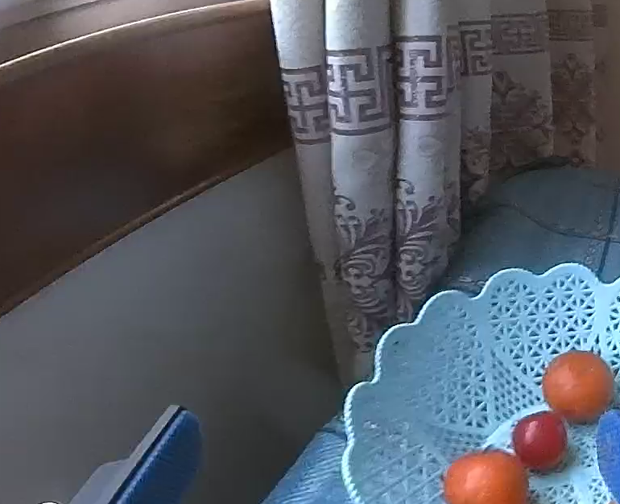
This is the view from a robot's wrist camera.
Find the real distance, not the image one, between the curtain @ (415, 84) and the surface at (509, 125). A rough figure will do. 348 mm.
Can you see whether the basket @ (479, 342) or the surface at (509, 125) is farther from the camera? The surface at (509, 125).
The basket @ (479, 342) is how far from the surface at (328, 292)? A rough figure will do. 137 mm.
